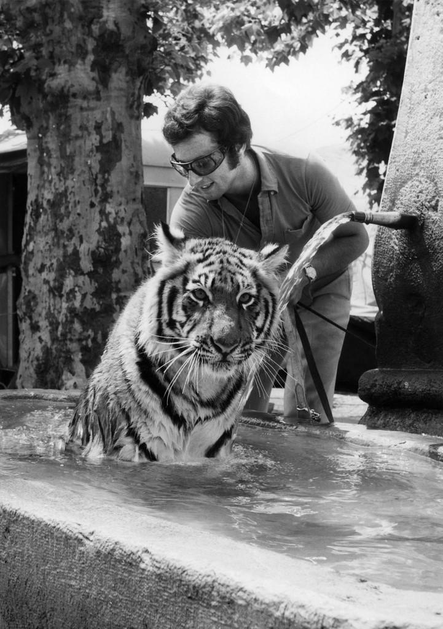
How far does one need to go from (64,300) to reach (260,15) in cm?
735

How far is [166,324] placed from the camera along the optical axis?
4.00m

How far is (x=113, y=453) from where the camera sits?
12.9ft

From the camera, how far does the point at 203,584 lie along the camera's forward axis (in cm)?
190

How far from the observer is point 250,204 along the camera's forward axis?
4.75 meters

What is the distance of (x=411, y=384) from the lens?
4.83 meters

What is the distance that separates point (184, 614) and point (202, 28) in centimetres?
1254

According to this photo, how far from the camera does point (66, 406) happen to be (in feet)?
18.1

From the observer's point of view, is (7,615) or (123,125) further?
(123,125)

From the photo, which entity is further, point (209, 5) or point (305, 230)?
point (209, 5)

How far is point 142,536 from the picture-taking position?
2162 mm

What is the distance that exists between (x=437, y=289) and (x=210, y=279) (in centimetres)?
149

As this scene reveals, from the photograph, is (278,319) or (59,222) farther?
(59,222)

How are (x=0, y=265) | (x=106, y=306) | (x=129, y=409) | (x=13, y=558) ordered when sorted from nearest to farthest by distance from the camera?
1. (x=13, y=558)
2. (x=129, y=409)
3. (x=106, y=306)
4. (x=0, y=265)

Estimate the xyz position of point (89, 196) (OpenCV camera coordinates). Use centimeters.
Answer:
(-125, -111, 828)

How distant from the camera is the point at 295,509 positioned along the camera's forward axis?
3098 millimetres

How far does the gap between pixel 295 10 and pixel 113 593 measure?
10.6 metres

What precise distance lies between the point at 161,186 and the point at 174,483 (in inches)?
330

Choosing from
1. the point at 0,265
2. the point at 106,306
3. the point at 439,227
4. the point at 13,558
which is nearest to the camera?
the point at 13,558

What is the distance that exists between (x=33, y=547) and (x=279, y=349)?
3016 millimetres

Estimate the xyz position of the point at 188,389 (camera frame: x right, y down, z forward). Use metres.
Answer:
(-0.15, 0.35, 4.02)

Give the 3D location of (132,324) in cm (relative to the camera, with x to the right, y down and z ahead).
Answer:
(-42, 5, 417)

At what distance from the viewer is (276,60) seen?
14.1 metres
